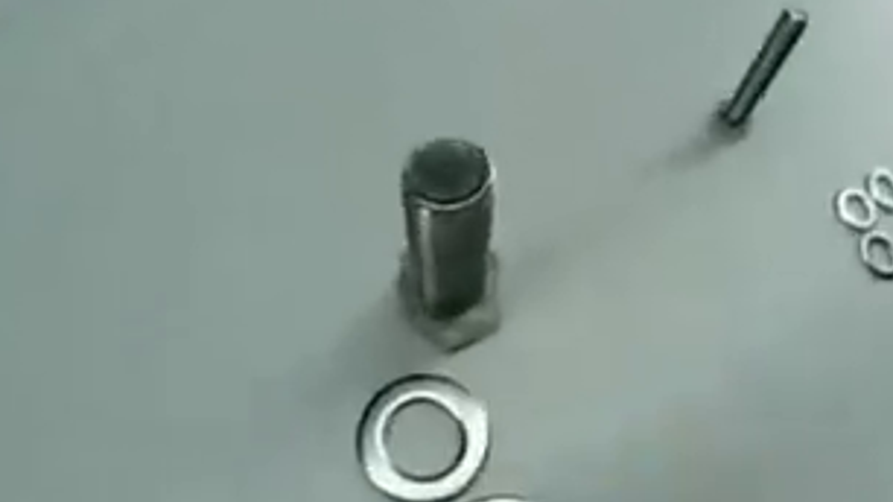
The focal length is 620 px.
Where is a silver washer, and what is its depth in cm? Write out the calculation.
Pixel: (439, 392)
Endpoints: (357, 439), (488, 439)
Apparent span = 488 - 357 = 131 px
Actual span ≈ 3.7 cm
Depth = focal length × actual span / apparent span = 620 × 3.7 / 131 = 17.5 cm
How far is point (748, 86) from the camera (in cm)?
19.2
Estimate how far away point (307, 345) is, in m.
0.176
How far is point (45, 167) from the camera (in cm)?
18.6
